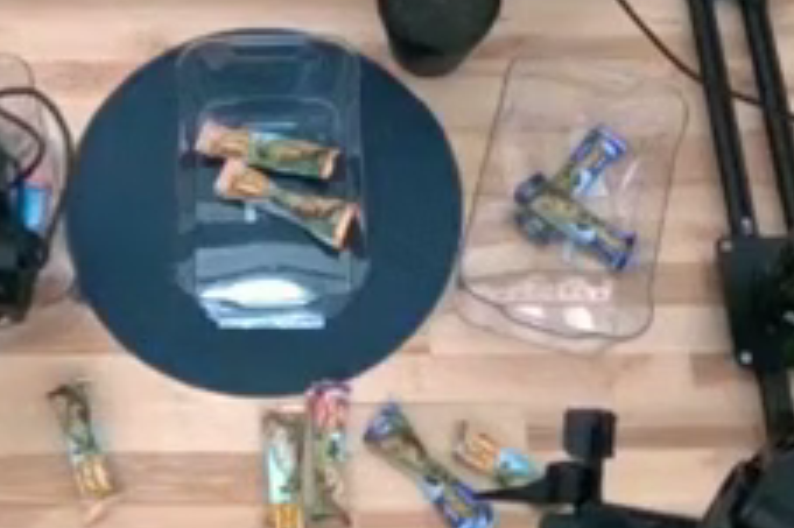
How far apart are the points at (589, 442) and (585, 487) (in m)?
0.040
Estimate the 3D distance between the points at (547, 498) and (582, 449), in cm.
4.5
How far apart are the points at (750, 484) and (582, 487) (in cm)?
13.6
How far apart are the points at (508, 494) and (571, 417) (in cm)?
8.5
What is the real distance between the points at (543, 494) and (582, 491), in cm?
2.8
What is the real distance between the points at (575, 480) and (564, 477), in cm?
1.0
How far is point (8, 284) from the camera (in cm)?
80.9
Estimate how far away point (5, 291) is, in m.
0.810
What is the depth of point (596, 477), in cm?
78.7
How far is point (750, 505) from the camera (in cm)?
66.3
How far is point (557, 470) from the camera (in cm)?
78.8
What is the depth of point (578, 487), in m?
0.780
